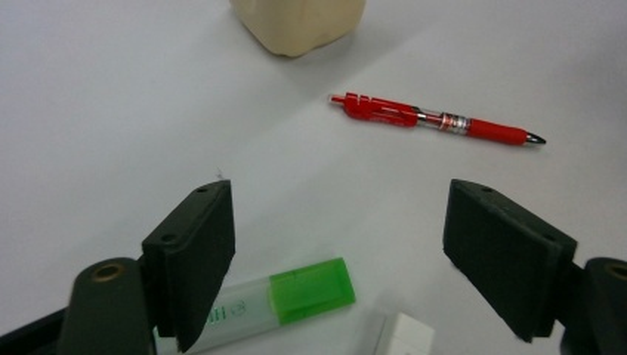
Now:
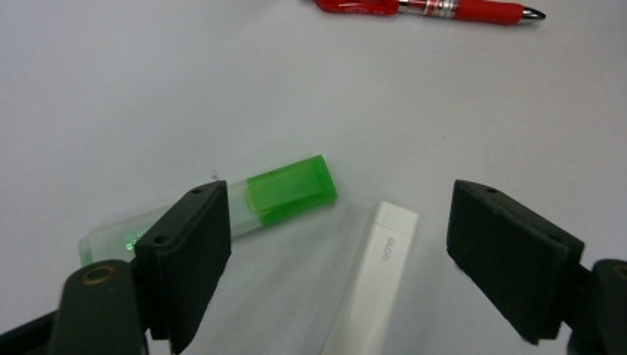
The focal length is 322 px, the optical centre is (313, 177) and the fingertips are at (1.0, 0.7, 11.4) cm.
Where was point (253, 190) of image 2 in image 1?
[275, 288]
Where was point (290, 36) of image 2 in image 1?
[318, 137]
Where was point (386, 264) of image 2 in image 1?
out of view
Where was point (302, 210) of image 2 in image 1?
[320, 312]
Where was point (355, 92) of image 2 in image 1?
[375, 195]
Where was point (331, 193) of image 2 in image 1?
[350, 296]
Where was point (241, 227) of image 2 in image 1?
[261, 325]
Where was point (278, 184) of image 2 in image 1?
[300, 284]
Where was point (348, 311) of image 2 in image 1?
out of view
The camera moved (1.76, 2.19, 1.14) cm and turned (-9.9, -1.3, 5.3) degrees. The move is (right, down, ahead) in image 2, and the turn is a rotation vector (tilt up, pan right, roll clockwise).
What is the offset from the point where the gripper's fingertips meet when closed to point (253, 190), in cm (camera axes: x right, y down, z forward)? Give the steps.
In image 1: (275, 288)
Lens distortion: small
Corrected for the turn = (275, 288) rotated by (9.9, 1.3, -5.3) degrees = (291, 231)
Parallax in y = 231 - 190 = 41 px
Pixels from centre = 231 - 177 = 54 px
Depth = (focal length * move down - pixels from centre * move ahead) / parallax = (322 * 2.19 - 54 * 1.14) / 41 = (705.18 - 61.56) / 41 = 643.62 / 41 = 15.7 cm
Right of the camera = (x - centre x) * depth / focal length = (253 - 313) * 15.7 / 322 = -2.9 cm
Down from the camera = (y - centre y) * depth / focal length = (190 - 177) * 15.7 / 322 = 0.6 cm
Offset = (right, down, depth) - fingertips = (-2.9, 0.6, 15.7) - (1.0, 0.7, 11.4) = (-3.9, -0.1, 4.3) cm
Between the fingers? no
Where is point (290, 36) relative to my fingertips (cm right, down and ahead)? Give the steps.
In image 1: (318, 137)
Lens distortion: small
Corrected for the turn = (318, 137) rotated by (9.9, 1.3, -5.3) degrees = (319, 78)
Parallax in y = 78 - 36 = 42 px
Pixels from centre = 78 - 177 = -99 px
Depth = (focal length * move down - pixels from centre * move ahead) / parallax = (322 * 2.19 - (-99) * 1.14) / 42 = (705.18 - (-112.86)) / 42 = 818.04 / 42 = 19.5 cm
Right of the camera = (x - centre x) * depth / focal length = (290 - 313) * 19.5 / 322 = -1.4 cm
Down from the camera = (y - centre y) * depth / focal length = (36 - 177) * 19.5 / 322 = -8.5 cm
Offset = (right, down, depth) - fingertips = (-1.4, -8.5, 19.5) - (1.0, 0.7, 11.4) = (-2.4, -9.2, 8.1) cm
Between the fingers? no
